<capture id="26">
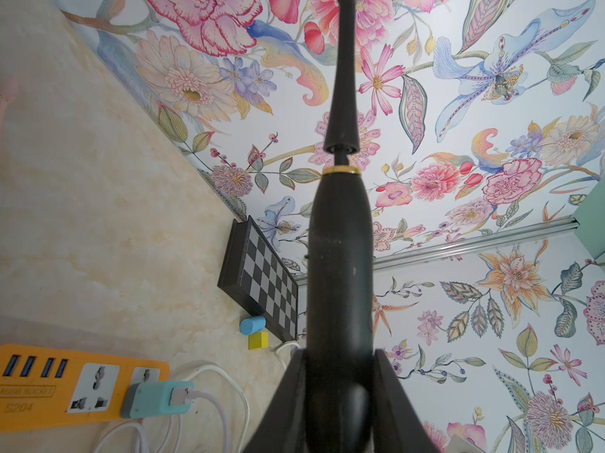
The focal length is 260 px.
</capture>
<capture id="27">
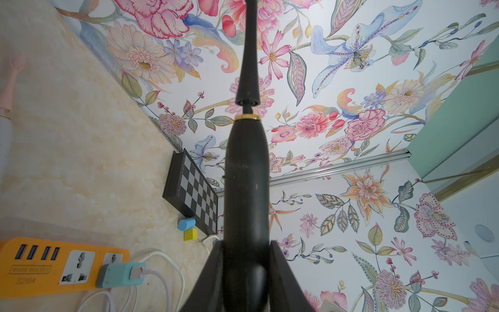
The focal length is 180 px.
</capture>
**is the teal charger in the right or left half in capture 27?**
left

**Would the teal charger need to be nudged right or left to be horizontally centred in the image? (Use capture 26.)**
right

